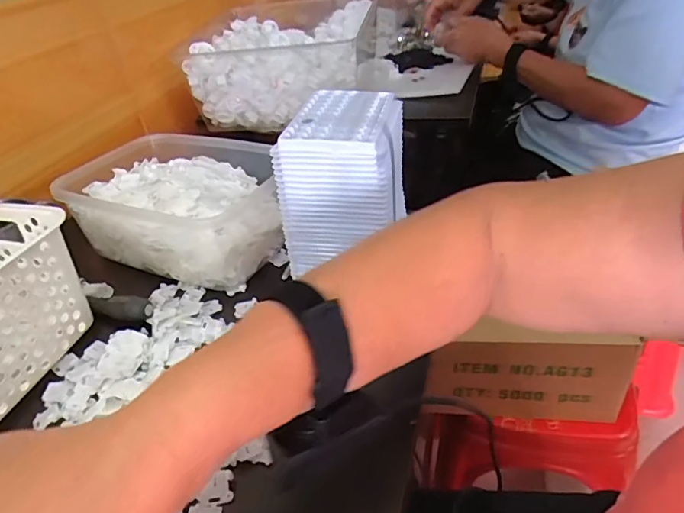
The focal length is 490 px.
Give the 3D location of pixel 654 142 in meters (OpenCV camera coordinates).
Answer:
(0.543, -0.198, 0.844)

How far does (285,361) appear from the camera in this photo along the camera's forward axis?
0.767 feet

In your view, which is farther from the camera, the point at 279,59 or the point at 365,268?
the point at 279,59

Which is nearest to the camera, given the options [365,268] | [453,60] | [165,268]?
[365,268]

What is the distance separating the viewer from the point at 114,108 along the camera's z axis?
74.2cm

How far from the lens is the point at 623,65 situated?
73.5 centimetres

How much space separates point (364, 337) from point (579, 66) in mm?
766

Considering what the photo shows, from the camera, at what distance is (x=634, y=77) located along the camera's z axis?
0.745 m

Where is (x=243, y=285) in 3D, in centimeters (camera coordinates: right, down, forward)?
(-9.7, 2.9, 48.2)

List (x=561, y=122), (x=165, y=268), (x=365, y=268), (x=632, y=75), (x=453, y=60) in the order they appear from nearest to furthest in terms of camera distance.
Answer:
(x=365, y=268), (x=165, y=268), (x=632, y=75), (x=561, y=122), (x=453, y=60)

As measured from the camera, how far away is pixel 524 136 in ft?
3.143

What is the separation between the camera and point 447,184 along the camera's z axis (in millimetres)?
1229

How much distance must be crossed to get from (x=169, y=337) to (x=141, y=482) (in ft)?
0.780

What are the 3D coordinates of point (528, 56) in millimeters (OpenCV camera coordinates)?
(301, -321, 782)

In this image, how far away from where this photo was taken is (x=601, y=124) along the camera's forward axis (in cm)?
80.3

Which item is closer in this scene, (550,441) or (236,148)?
(236,148)

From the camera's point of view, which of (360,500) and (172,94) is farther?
(172,94)

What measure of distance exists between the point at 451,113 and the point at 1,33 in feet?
2.087

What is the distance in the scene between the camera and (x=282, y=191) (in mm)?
425

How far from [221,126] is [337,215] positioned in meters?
0.461

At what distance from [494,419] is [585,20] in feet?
2.333

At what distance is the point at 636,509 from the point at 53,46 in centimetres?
74.0

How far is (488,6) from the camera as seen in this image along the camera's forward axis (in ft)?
3.949
